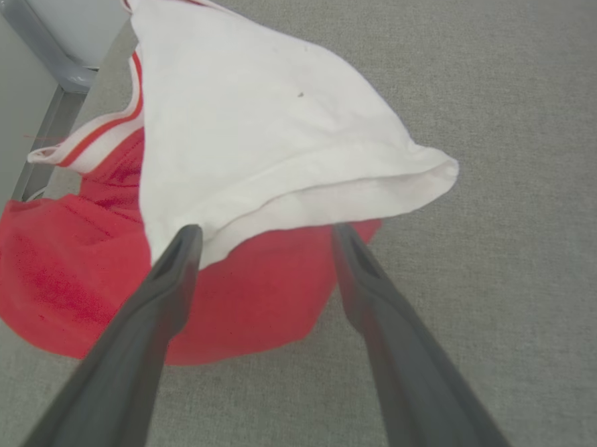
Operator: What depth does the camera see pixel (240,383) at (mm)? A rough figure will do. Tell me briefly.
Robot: Close to 170 mm.
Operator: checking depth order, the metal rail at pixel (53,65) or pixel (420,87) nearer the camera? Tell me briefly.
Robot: The closer one is pixel (420,87).
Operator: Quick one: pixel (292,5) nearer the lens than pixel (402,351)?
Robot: Nope
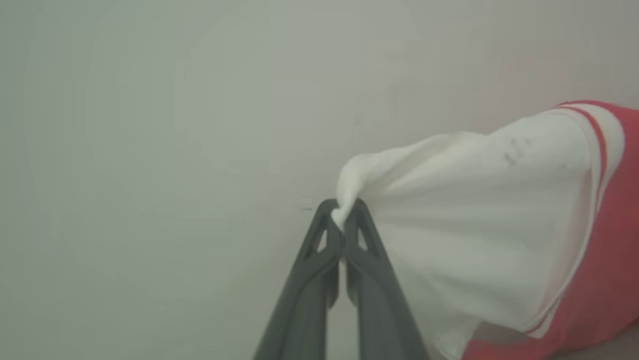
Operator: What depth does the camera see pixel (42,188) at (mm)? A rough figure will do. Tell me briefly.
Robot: Close to 314 mm.
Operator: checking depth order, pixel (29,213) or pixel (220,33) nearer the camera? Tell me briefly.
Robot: The closer one is pixel (220,33).
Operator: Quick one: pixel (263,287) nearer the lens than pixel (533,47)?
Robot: Nope
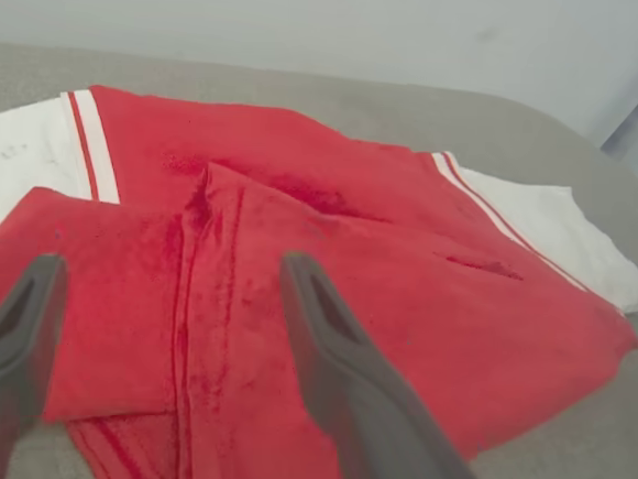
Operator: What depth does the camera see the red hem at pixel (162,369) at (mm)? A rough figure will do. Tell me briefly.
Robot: Close to 189 mm.
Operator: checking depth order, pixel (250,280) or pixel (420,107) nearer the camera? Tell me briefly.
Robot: The closer one is pixel (250,280).
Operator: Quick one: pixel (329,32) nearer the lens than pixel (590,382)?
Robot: Nope
